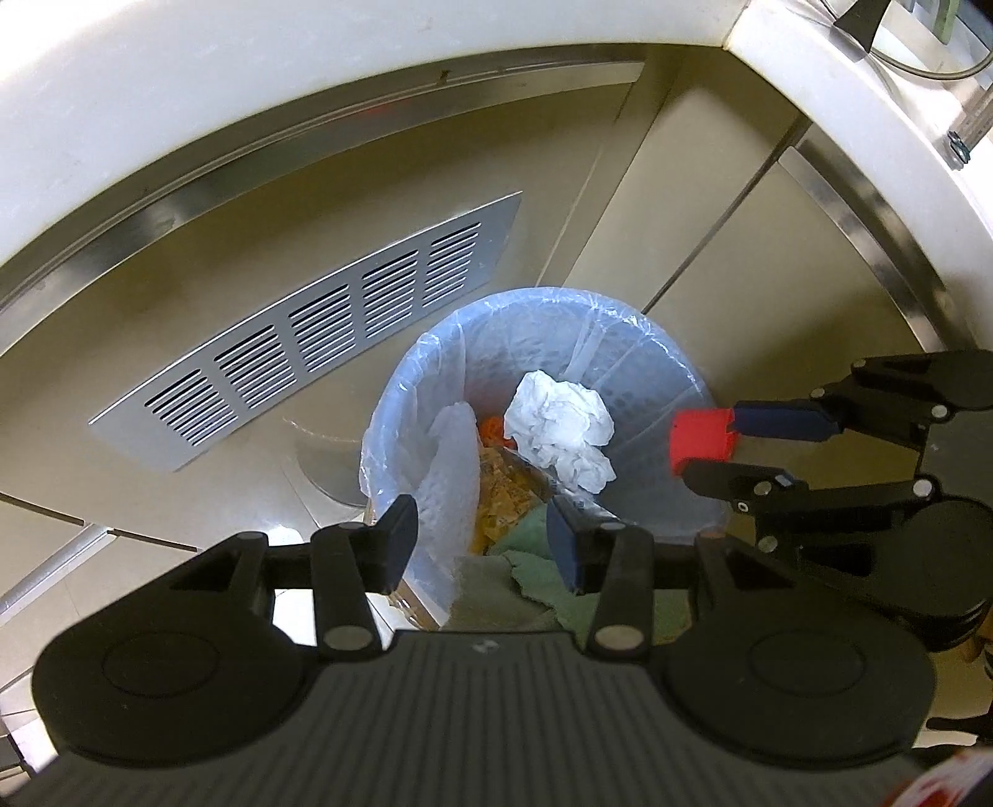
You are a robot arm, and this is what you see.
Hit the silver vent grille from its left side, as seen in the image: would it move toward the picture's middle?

yes

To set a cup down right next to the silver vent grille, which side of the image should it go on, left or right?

left

